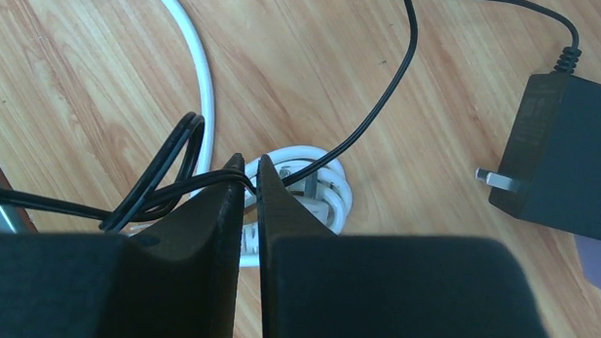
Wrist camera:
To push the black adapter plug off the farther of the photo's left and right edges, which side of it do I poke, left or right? right
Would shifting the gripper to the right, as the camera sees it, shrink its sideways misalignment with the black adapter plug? yes
